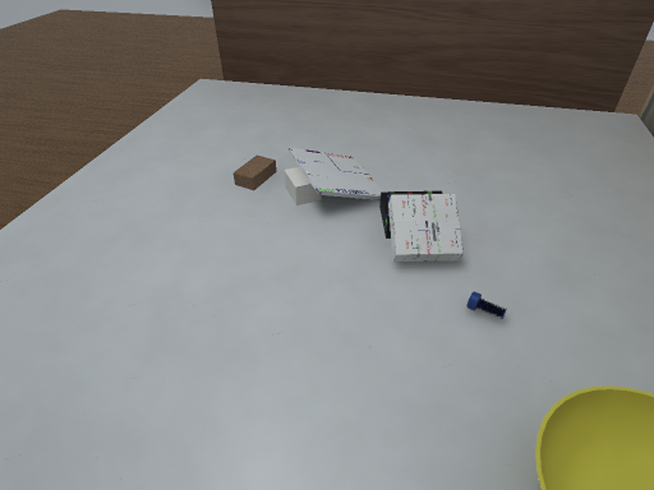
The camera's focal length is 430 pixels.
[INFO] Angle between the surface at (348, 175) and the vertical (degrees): 70
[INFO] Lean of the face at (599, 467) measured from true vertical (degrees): 89
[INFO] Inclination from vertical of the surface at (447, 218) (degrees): 60
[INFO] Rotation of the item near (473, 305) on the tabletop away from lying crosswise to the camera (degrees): 34
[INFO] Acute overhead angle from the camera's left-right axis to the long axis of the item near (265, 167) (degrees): 62
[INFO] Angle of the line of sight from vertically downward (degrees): 50
